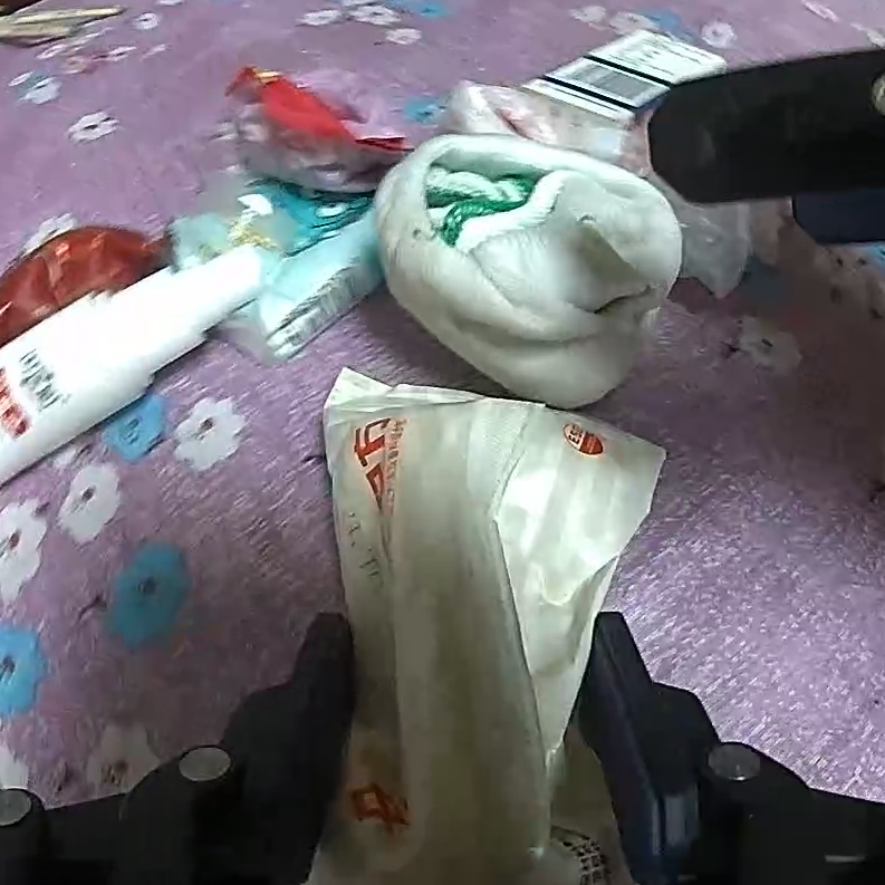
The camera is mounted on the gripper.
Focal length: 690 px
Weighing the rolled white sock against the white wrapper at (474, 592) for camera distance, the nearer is the white wrapper.
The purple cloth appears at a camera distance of 5 inches.
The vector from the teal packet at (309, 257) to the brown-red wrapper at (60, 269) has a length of 3 inches.
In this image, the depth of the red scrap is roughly 6 inches.
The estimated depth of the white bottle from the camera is 6 inches.
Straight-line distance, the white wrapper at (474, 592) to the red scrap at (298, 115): 5 inches.
